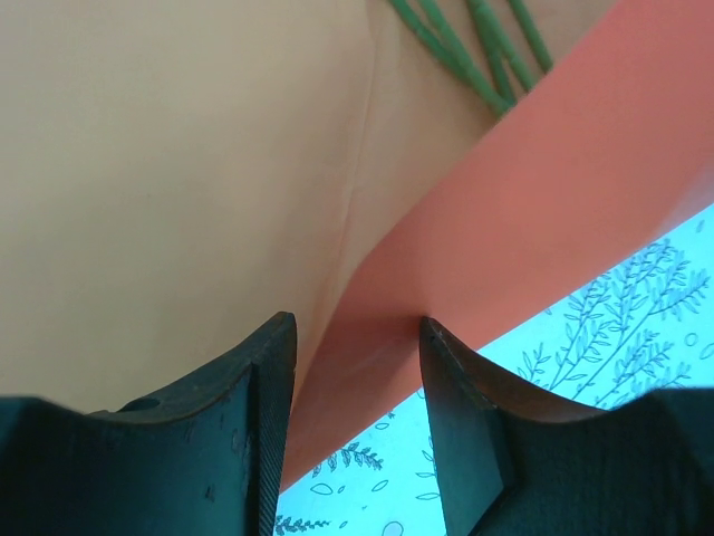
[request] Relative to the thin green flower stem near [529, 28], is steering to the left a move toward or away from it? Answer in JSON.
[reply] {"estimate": "away from"}
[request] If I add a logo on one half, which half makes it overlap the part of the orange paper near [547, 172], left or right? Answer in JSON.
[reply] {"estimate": "right"}
